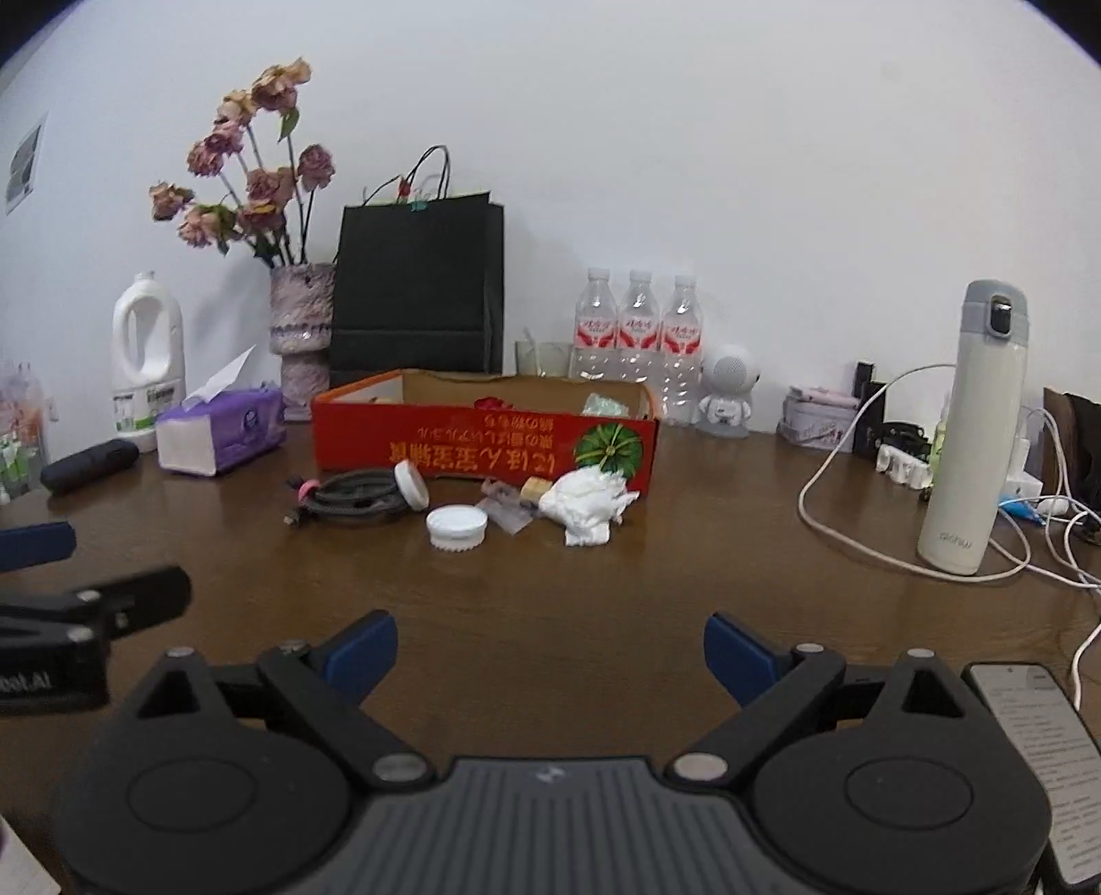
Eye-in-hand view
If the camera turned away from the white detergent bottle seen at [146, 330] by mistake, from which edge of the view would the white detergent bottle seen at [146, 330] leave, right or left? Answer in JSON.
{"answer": "left"}
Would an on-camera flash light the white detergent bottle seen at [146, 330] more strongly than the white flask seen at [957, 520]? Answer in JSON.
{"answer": "no"}
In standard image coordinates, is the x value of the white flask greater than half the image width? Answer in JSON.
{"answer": "yes"}
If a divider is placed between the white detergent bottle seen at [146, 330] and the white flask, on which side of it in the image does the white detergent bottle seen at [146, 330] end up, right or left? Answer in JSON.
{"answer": "left"}
